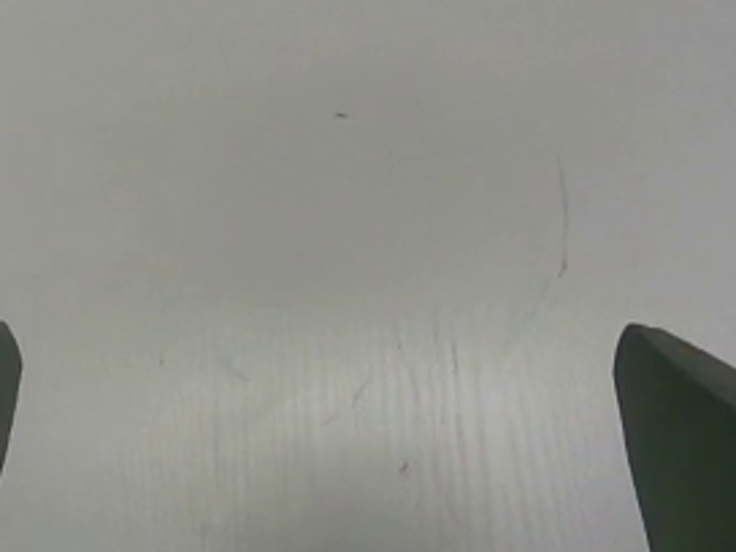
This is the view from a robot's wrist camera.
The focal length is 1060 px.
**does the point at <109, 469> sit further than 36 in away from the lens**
No.

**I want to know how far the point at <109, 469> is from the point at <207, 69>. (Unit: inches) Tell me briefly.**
Going straight from the point at <109, 469> to the point at <207, 69> covers 6.5 in.

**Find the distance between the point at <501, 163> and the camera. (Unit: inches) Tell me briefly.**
The camera is separated from the point at <501, 163> by 16.8 in.

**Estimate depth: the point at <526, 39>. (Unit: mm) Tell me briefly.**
From where the picture was taken, the point at <526, 39> is about 436 mm away.

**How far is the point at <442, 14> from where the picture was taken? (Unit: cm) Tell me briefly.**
The point at <442, 14> is at a depth of 43.8 cm.

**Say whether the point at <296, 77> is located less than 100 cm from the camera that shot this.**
Yes.

